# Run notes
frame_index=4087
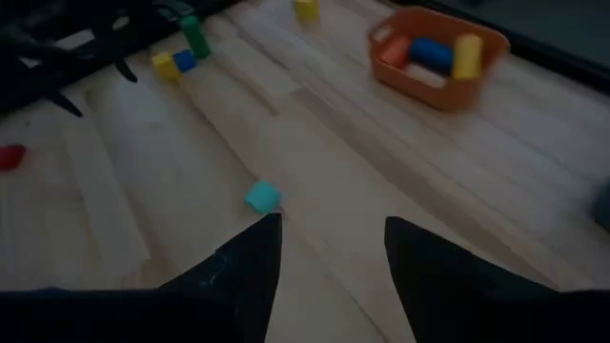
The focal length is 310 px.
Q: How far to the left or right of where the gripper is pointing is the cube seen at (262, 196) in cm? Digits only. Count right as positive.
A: -6.0
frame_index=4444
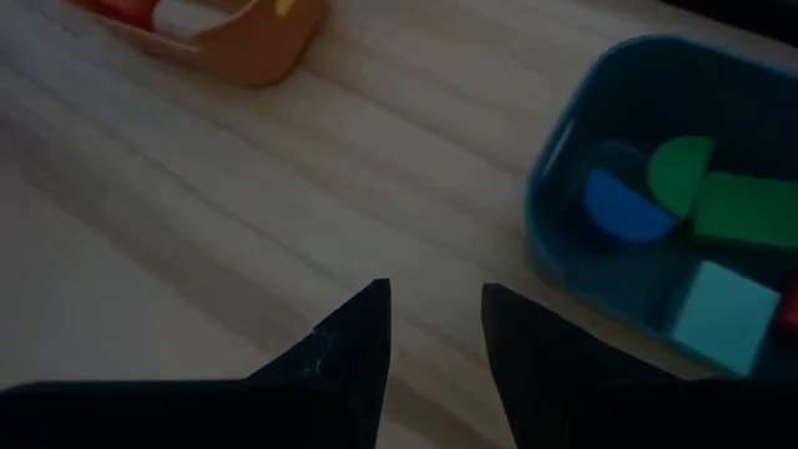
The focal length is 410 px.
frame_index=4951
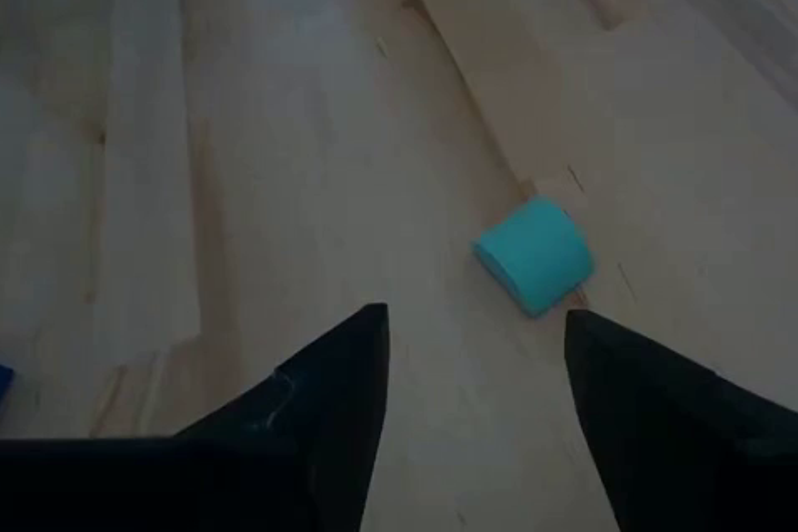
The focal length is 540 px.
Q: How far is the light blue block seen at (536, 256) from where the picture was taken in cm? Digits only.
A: 18.6
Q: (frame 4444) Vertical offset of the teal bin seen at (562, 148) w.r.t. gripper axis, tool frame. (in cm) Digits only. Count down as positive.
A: -2.8
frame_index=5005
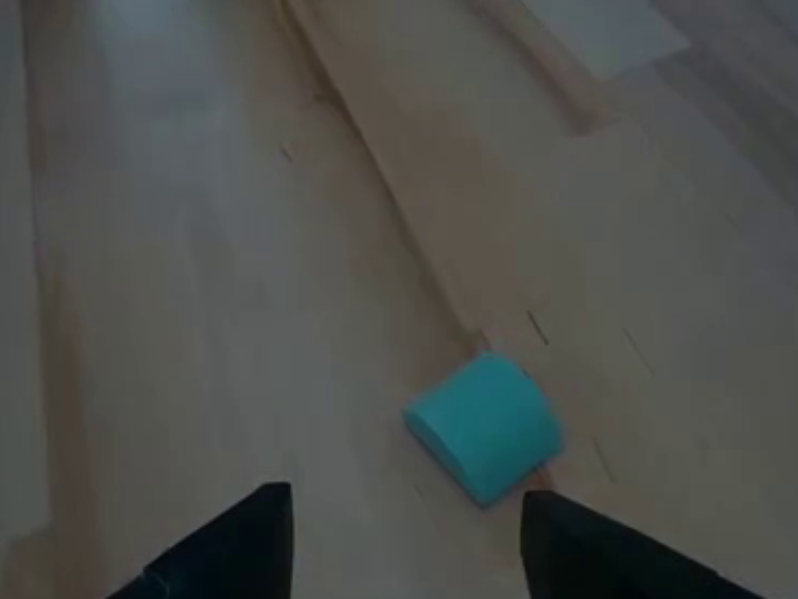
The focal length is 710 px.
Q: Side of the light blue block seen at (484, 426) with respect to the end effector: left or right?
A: right
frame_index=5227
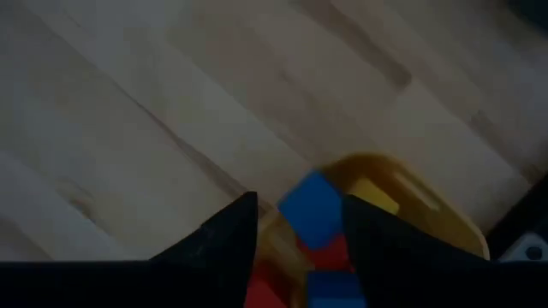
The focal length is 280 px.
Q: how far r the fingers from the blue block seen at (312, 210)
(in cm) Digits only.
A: 4.1
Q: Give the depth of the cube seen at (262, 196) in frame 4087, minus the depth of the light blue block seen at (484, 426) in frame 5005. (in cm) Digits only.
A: 14.7
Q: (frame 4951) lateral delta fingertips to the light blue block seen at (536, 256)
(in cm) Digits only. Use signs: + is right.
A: 2.4
